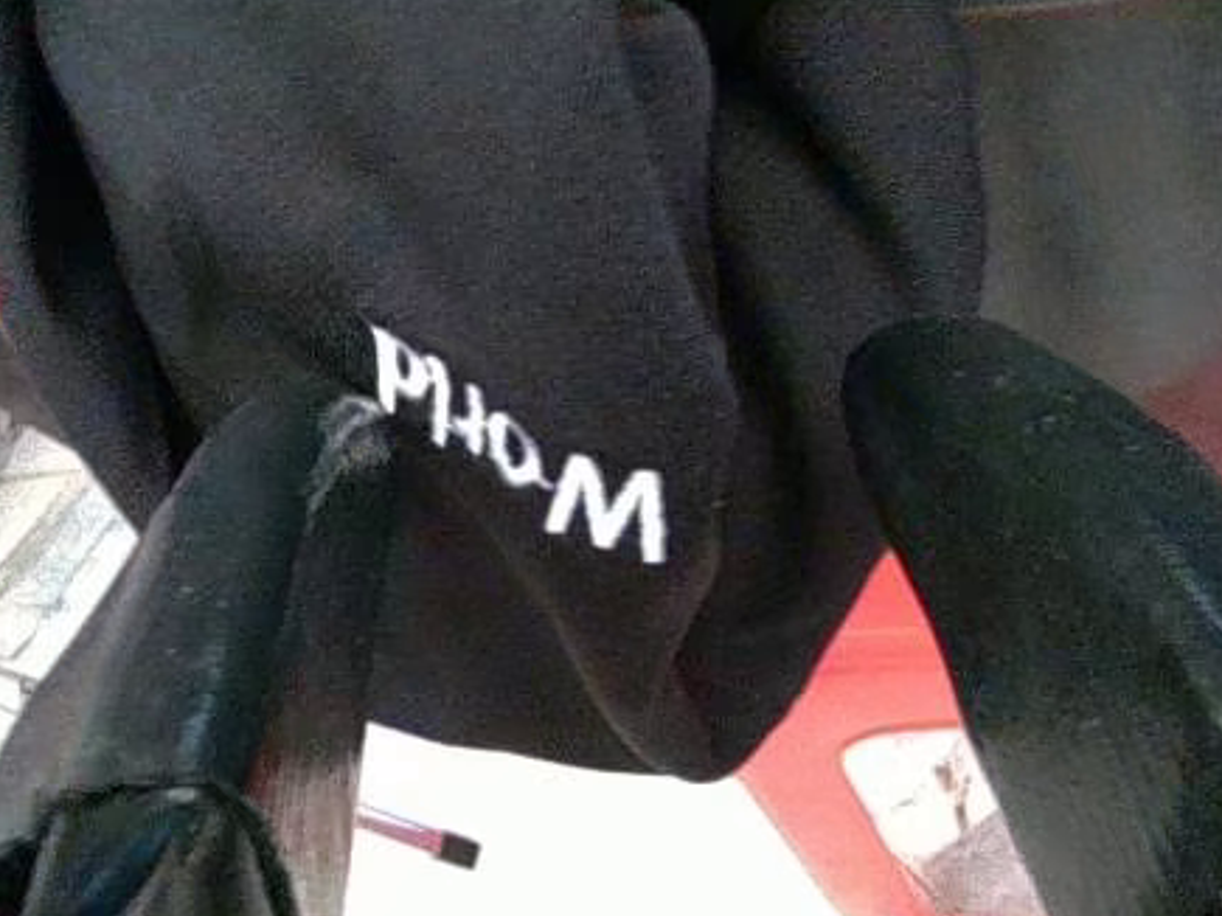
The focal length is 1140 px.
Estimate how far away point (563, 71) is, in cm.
8.2
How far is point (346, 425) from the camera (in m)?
0.09
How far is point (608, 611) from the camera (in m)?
0.11
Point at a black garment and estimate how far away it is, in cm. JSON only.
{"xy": [591, 119], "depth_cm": 8.3}
